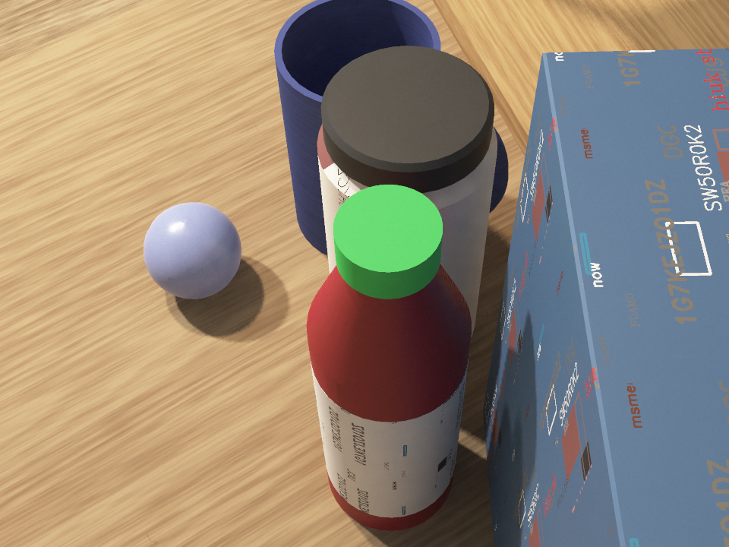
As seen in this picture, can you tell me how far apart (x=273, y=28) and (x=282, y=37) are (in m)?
0.166

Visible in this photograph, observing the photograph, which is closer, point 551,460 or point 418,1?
point 551,460

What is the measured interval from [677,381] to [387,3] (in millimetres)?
261

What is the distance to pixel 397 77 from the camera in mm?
329

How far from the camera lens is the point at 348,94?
325 millimetres

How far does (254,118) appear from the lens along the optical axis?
0.514 m

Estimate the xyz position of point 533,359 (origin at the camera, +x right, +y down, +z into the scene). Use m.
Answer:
(0.047, 0.024, 0.269)

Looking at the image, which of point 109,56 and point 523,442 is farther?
point 109,56

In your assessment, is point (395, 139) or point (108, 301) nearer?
point (395, 139)

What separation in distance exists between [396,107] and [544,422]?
123 millimetres

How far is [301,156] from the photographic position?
0.412 meters

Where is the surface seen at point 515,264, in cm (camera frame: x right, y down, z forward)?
(4.7, -0.3, 30.2)

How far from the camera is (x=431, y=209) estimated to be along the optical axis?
0.265m

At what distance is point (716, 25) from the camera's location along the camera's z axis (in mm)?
523

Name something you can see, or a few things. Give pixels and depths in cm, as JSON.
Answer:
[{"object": "bottle", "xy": [389, 360], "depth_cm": 28.1}]

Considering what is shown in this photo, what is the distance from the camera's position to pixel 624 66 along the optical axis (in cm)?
24.0

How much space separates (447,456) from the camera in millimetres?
349

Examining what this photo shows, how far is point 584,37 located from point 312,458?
10.83 inches
